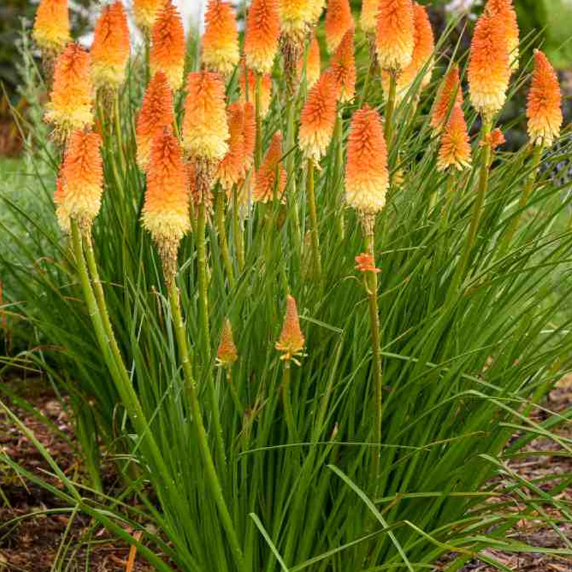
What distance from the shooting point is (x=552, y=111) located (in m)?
2.75

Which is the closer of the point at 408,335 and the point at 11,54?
the point at 408,335

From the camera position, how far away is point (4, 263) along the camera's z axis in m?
3.63

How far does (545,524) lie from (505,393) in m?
0.54

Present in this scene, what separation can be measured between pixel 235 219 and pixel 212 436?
0.52 metres

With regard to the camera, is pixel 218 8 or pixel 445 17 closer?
pixel 218 8

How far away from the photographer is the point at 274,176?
2878 mm

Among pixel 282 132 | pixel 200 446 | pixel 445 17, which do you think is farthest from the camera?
pixel 445 17

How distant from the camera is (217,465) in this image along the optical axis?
276cm

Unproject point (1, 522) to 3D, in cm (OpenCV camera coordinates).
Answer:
(-93, 77, 405)

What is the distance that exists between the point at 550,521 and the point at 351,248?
763 millimetres

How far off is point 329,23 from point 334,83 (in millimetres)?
549

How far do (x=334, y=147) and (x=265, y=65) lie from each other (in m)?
0.36

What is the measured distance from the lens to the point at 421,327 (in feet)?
9.40

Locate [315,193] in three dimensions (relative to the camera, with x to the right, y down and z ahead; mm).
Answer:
(72, -228, 3049)

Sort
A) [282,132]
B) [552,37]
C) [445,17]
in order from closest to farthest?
[282,132] < [445,17] < [552,37]

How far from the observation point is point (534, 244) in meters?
2.86

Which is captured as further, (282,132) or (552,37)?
(552,37)

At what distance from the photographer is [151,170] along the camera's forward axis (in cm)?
239

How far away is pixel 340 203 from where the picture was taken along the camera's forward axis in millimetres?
2969

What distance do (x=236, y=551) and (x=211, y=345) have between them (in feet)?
1.49

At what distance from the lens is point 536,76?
2769 mm

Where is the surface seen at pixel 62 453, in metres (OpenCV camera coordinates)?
(-0.84, 0.63, 4.69)
